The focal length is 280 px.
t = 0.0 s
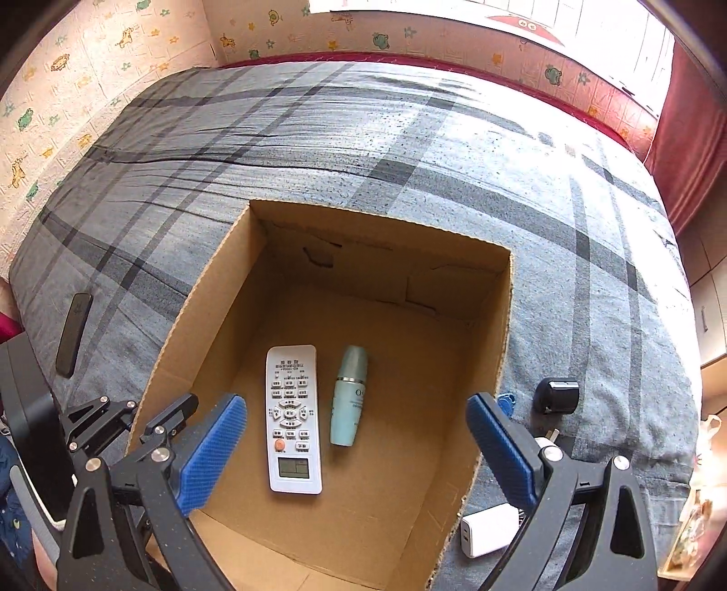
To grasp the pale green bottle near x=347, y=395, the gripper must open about 1.0 inches.
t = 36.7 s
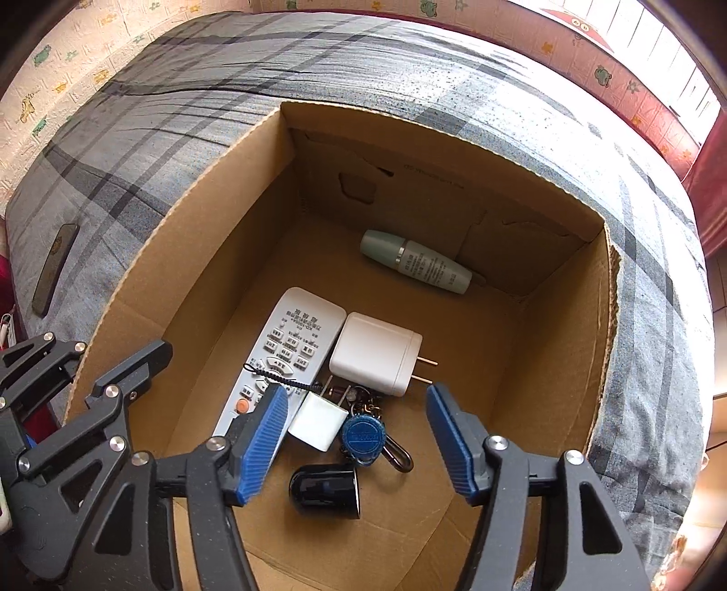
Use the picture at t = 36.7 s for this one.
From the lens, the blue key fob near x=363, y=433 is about 6.2 inches away.
